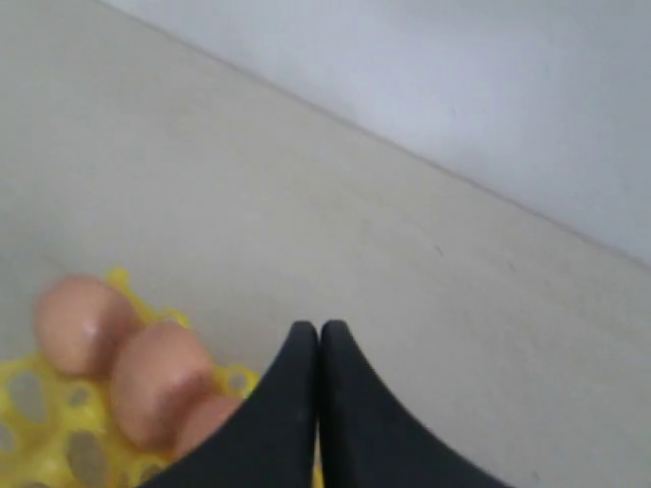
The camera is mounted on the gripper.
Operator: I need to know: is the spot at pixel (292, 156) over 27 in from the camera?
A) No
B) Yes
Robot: A
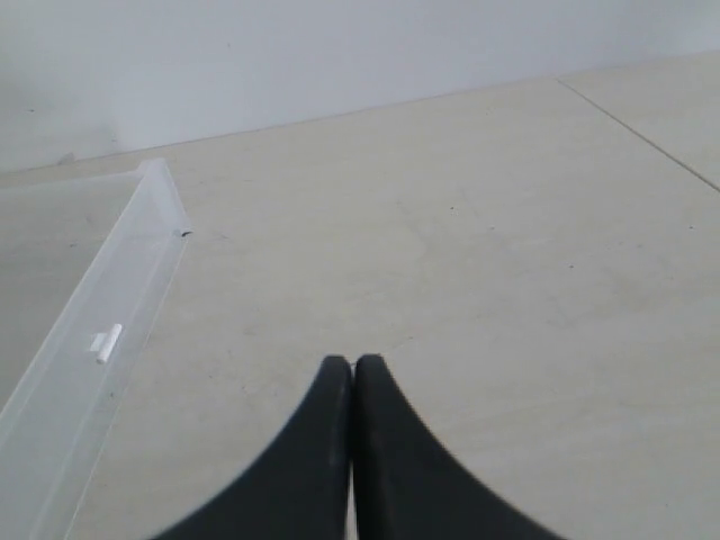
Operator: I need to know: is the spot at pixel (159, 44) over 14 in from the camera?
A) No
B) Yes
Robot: B
